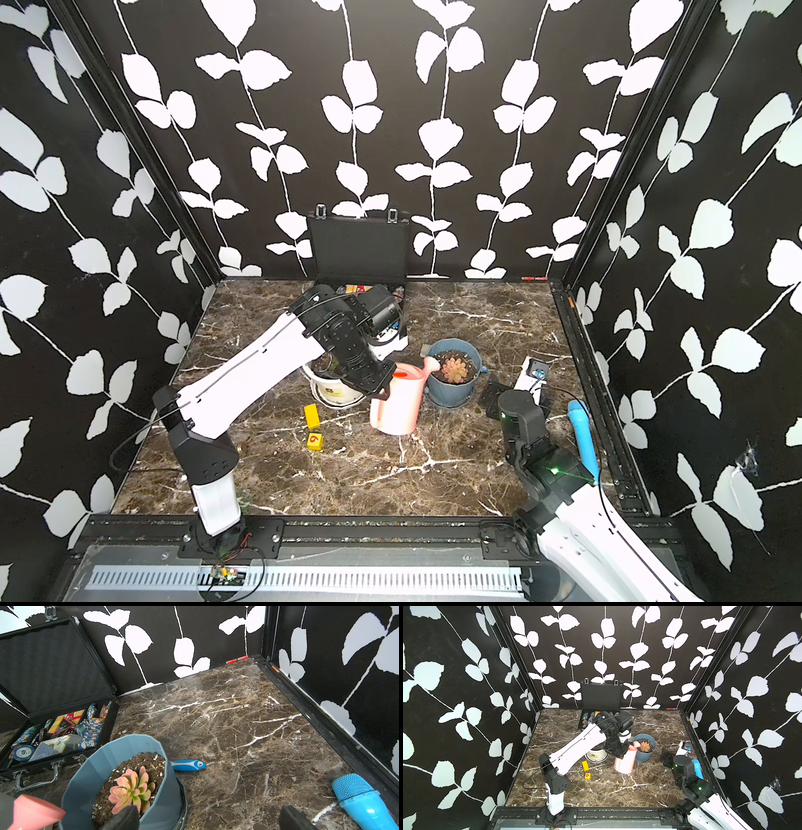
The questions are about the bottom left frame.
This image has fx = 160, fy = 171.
[request] The gripper must shift which way to line up with the pink rosette located at 130,789, left or right? Answer in a sentence.
[reply] Relative to the gripper, the pink rosette located at 130,789 is on the left.
[request] I need the distance between the fingertips and the blue microphone located at 367,809. Answer in centimetres. Round it. Answer in a sentence.
[reply] Measured from the fingertips, the blue microphone located at 367,809 is 24 centimeters away.
[request] distance camera the pink rosette located at 130,789
Answer in centimetres. Round it. Answer in a sentence.
[reply] The pink rosette located at 130,789 lies at roughly 21 centimeters from the camera.
